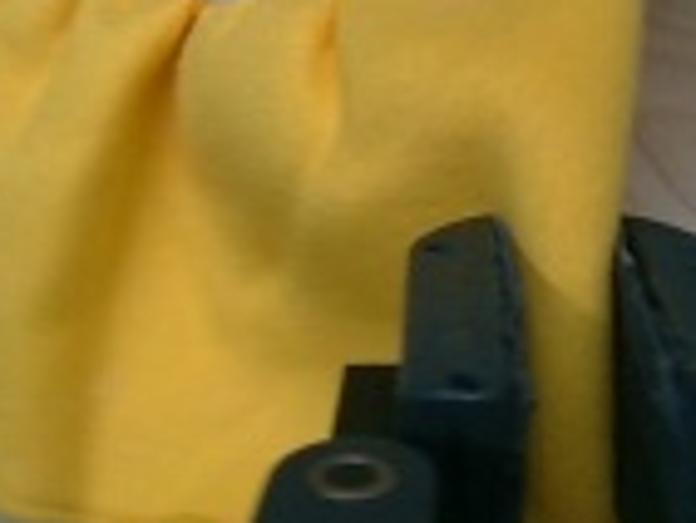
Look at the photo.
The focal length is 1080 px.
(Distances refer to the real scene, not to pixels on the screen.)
Now find how far the spot at pixel (x=446, y=140) is from the spot at pixel (x=392, y=461). A rough figure will do. Spell it out.
four centimetres

Give the 3D distance separating the spot at pixel (x=41, y=411) and the spot at pixel (x=515, y=392). A rough figure will do. Spell it out.
eight centimetres

Tell me which of the spot at pixel (x=61, y=293) and the spot at pixel (x=446, y=140) sits nearer to the lens.
the spot at pixel (x=446, y=140)

Measure the spot at pixel (x=476, y=56) to the spot at pixel (x=86, y=263), straight line. A rough figure will do. Spell it out.
seven centimetres

depth of the spot at pixel (x=515, y=392)
A rough figure will do. Spell it out.
seven centimetres

